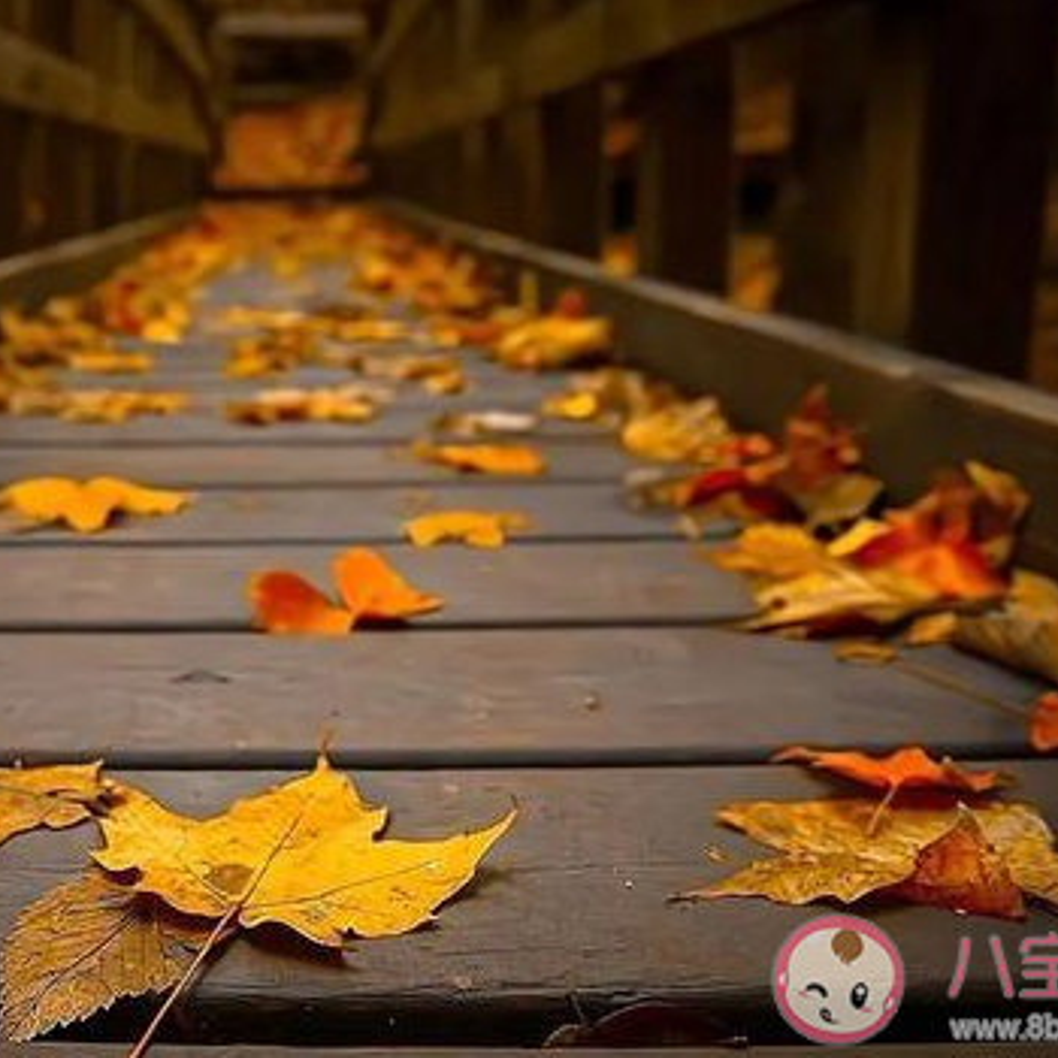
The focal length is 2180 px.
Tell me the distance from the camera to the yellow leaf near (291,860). 0.835 m.
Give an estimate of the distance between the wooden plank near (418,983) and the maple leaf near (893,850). 0.210 m.
